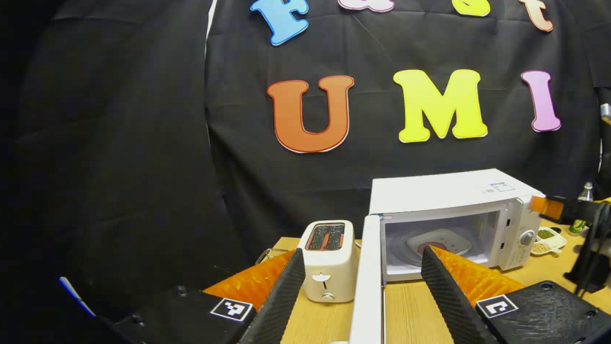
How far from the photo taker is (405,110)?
2.246 ft

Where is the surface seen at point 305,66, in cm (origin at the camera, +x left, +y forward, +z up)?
(1.7, 73.2, 40.8)

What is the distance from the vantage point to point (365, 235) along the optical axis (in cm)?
34.8

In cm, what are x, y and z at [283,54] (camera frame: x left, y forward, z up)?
(10.2, 73.7, 46.8)

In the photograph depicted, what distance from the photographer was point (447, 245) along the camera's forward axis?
49.4 centimetres

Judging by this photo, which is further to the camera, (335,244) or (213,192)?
(213,192)

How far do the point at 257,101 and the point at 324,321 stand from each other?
75.7cm

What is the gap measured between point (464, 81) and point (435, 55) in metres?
0.148

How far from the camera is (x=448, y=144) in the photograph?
26.24 inches

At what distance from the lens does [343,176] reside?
0.763m

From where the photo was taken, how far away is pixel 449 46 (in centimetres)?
59.1

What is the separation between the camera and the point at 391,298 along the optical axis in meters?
0.426

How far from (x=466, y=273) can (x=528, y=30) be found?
111.9 cm

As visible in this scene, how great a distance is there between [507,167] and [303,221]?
0.786m

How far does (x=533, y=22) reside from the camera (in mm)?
401

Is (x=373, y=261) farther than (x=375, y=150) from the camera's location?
No

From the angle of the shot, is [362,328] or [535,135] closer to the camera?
[362,328]

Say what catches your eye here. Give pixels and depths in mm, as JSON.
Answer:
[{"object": "white microwave door", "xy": [368, 302], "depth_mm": 201}]
